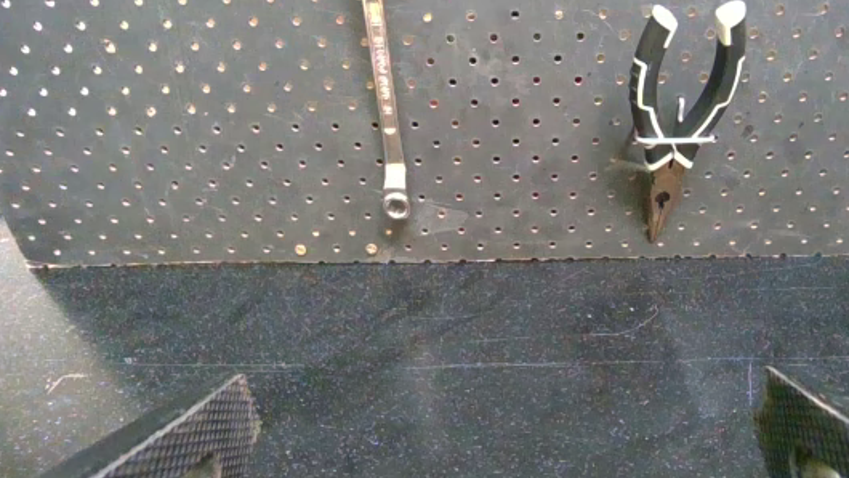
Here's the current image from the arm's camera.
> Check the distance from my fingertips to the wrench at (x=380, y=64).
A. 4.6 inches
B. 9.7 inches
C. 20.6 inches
B.
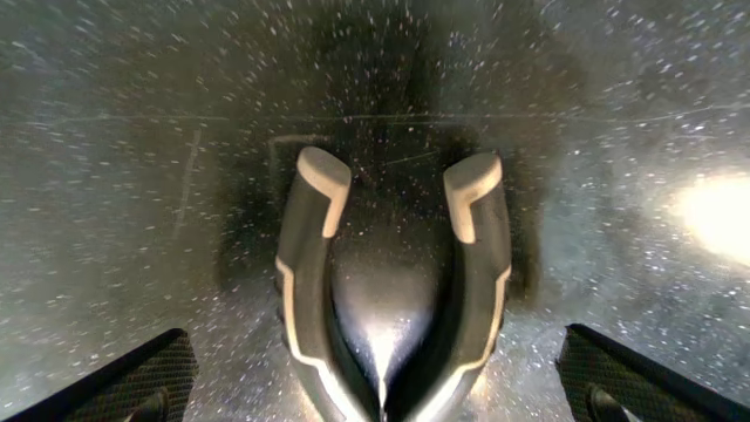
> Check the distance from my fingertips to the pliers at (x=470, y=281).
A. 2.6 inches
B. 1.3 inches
B.
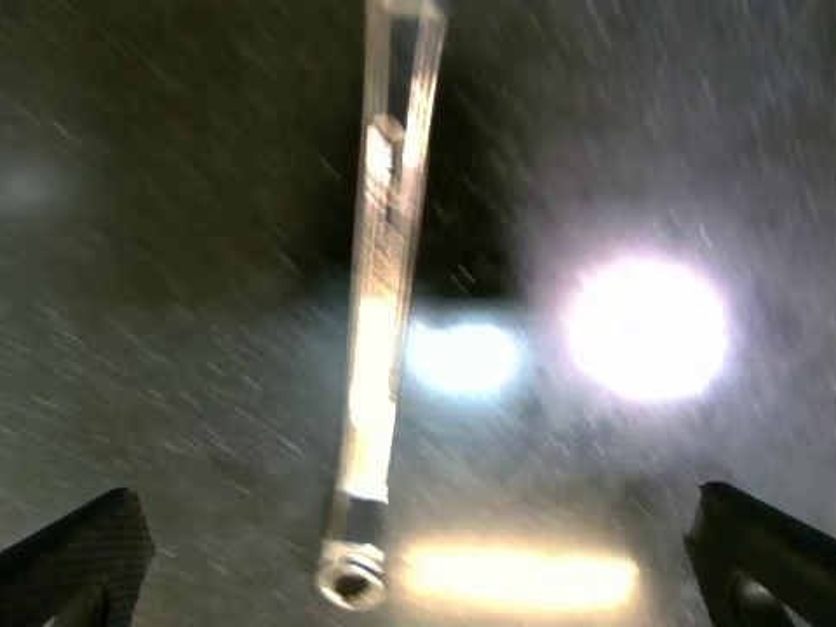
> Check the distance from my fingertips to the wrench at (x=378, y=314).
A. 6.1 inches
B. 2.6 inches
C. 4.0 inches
B.
